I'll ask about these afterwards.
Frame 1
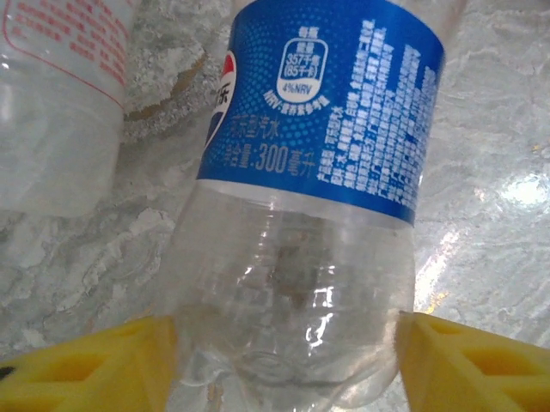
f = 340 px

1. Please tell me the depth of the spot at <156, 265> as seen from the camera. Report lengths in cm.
12.3
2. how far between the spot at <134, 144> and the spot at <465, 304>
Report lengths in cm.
13.5
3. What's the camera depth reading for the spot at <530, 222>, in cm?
12.2
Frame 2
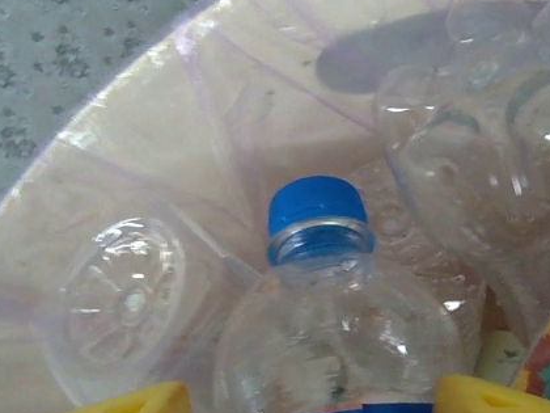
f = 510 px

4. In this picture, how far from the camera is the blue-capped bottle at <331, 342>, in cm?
9.7
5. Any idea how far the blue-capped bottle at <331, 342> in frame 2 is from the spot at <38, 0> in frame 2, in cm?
61.7
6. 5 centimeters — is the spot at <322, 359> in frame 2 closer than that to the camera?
No.
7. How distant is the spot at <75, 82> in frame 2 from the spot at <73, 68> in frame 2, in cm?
1.7
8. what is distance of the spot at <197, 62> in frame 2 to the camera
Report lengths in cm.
14.8
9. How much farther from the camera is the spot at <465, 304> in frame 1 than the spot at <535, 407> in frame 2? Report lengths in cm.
4.9
